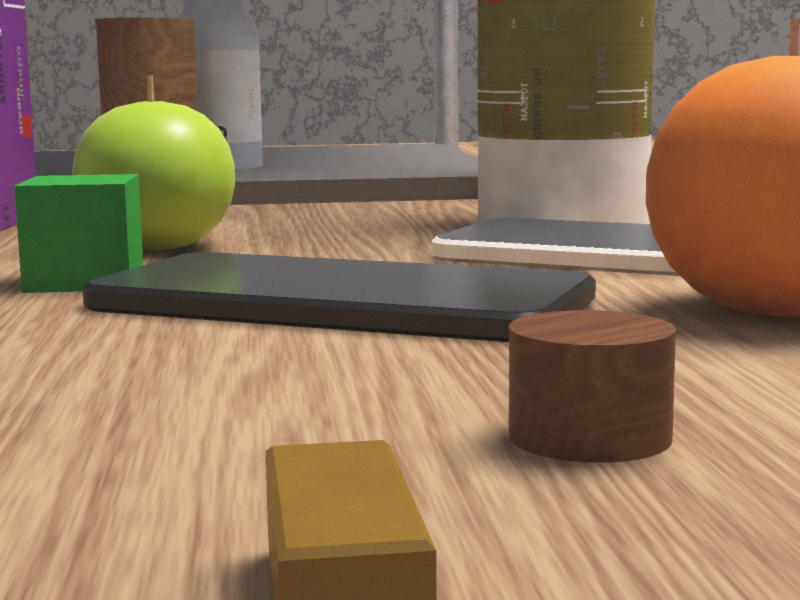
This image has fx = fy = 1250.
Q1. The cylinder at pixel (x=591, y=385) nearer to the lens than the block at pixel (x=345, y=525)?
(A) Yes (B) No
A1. (B) No

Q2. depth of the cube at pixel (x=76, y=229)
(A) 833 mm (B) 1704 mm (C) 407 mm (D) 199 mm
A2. (C) 407 mm

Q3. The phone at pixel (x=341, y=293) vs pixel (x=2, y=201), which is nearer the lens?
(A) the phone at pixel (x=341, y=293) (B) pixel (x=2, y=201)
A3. (A) the phone at pixel (x=341, y=293)

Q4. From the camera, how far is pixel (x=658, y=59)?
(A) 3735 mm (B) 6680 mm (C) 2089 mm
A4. (A) 3735 mm

